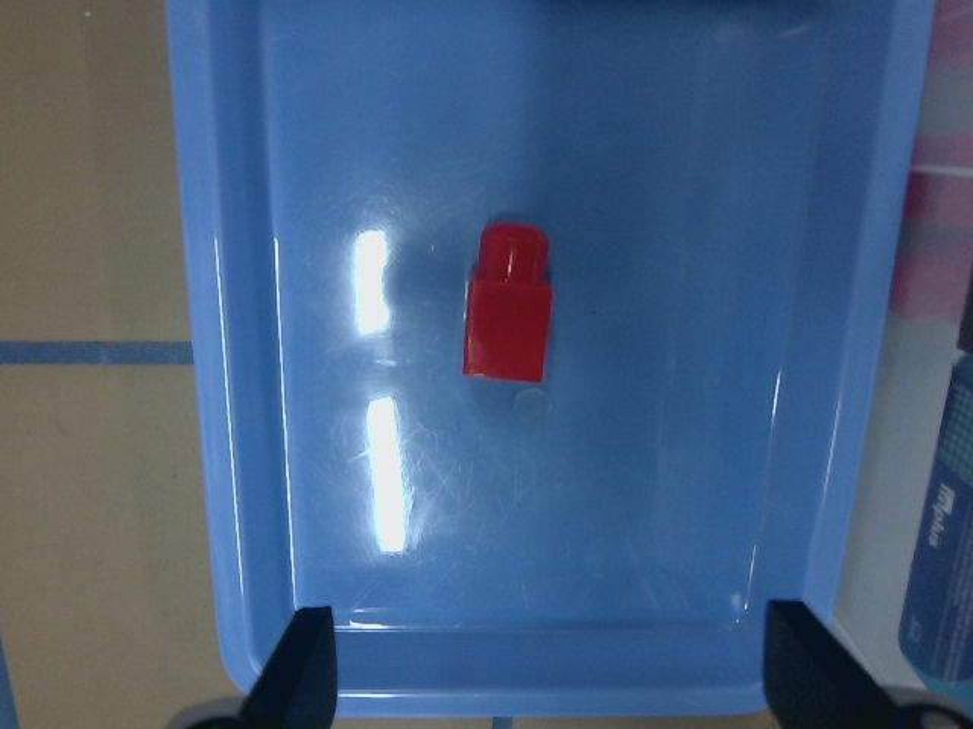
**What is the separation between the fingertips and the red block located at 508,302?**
I'd put it at 13.3 cm.

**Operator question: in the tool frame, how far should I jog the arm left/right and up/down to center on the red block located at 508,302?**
Shift 0.7 cm to the left and 6.9 cm up.

